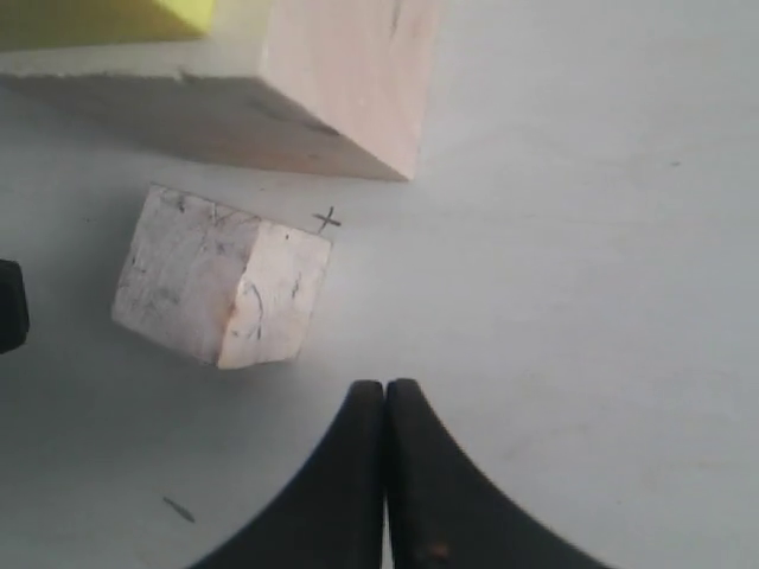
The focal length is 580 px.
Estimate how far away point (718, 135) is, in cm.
14.4
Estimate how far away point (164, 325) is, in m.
0.152
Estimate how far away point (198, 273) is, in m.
0.150
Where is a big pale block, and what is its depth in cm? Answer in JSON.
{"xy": [301, 85], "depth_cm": 11.0}
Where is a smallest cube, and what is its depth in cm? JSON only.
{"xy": [219, 285], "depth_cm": 14.7}
